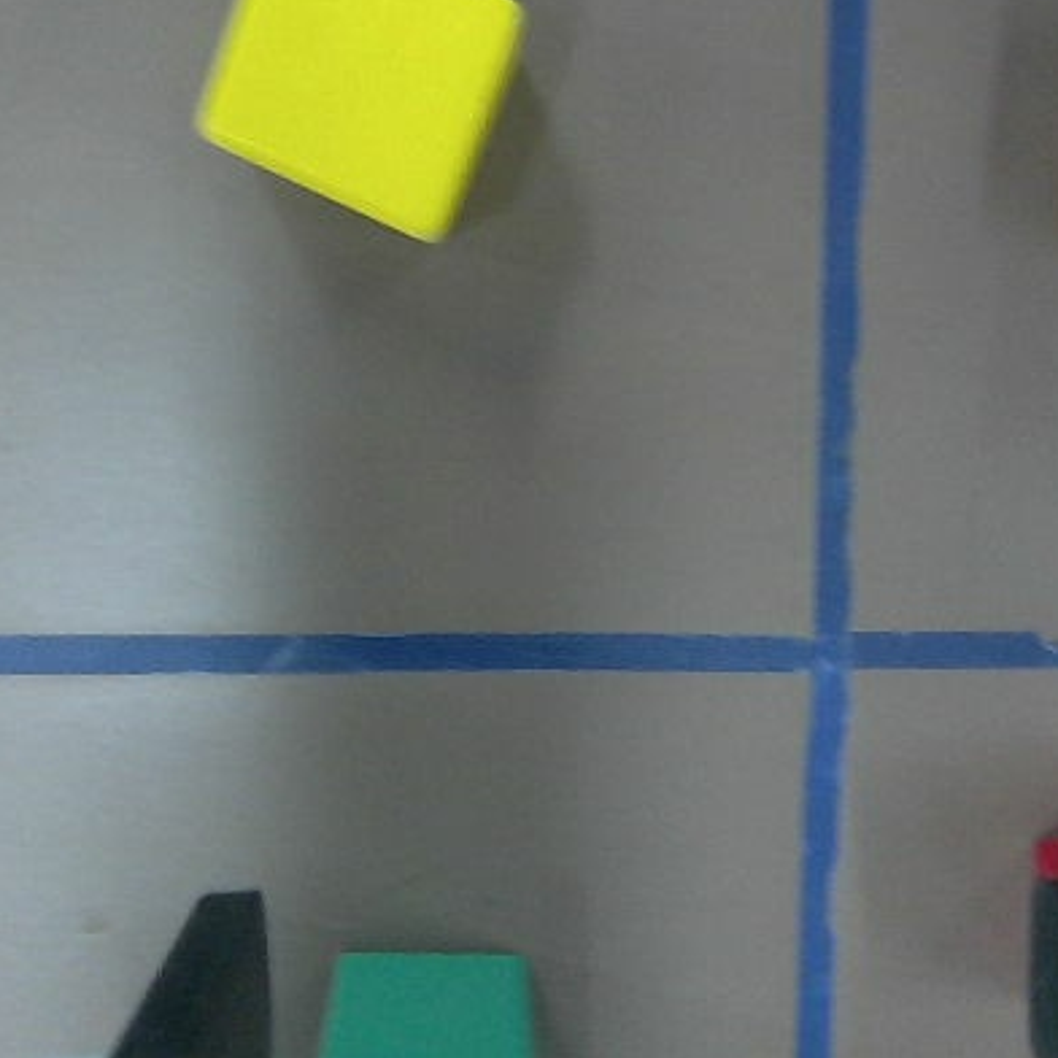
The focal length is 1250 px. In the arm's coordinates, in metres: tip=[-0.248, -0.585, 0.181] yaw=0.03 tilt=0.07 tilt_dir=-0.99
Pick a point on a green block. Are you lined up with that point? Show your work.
Green block: at (422, 1026)
Going straight down, the gripper lands at: (562, 561)
Error right in the picture ≈ -0.040 m
Error up in the picture ≈ -0.117 m
Picture right, in the arm's axes = (cos(yaw), sin(yaw)) = (cos(0.03), sin(0.03)) = (1.000, 0.030)
Picture up, in the arm's axes = (-sin(yaw), cos(yaw)) = (-0.030, 1.000)
Move = error right · picture right + error up · picture up = -0.040 · (1.000, 0.030) + (-0.117) · (-0.030, 1.000) = (-0.036, -0.118) m
New position = tip + move = (-0.248, -0.585) + (-0.036, -0.118) = (-0.284, -0.703) m
Distance to move = √((-0.036)² + (-0.118)²) = 0.123 m
Lined up (within 0.02 m)? 0.123 ≥ 0.02, so no
